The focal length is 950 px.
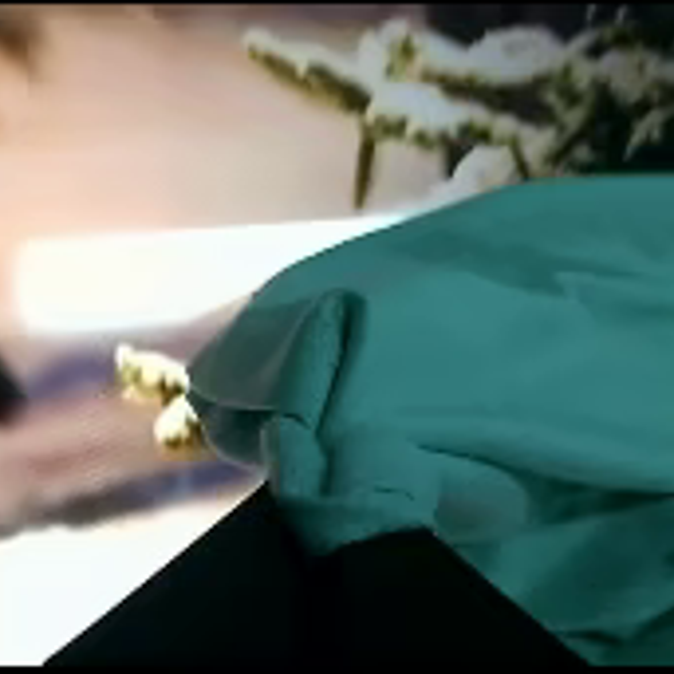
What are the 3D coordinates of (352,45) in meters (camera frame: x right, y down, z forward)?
(0.006, -0.116, 0.377)

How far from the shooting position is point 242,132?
34.7cm

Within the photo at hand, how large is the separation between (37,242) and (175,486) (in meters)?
0.096

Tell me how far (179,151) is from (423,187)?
102 mm

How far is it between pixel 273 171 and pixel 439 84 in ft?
0.288

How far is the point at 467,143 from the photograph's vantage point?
0.395 metres

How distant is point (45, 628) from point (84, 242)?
130 millimetres

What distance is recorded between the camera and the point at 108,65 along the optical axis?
0.332 meters

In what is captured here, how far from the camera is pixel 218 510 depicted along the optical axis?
1.089 feet

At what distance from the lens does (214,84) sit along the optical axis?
1.134 feet

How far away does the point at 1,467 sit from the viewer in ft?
1.030

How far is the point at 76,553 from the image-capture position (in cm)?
31.8

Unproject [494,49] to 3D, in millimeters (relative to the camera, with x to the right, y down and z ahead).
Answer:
(67, -123, 407)

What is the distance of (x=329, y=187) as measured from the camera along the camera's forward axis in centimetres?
36.5

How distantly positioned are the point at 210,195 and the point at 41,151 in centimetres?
6.0

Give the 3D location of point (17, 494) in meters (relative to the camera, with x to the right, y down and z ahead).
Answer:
(-0.107, 0.053, 0.315)

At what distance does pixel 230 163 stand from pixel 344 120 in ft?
0.176

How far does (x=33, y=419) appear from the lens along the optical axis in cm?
31.5
